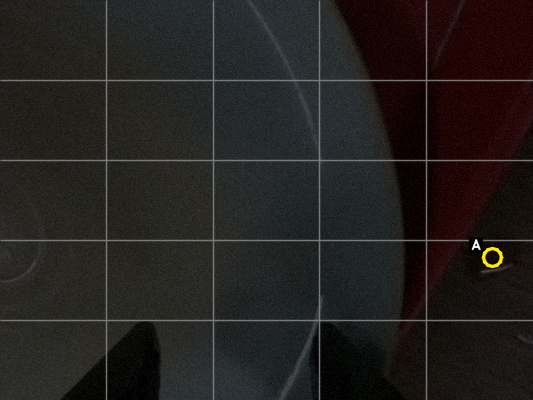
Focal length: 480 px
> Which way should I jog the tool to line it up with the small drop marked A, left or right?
To reach the small drop marked A, the hand has to go right.
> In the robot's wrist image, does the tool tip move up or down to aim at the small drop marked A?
In this camera frame, the fingers aim at the small drop marked A once they move up.
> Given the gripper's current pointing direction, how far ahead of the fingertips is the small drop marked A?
The approach-axis offset between the TCP and the small drop marked A is 6 mm.
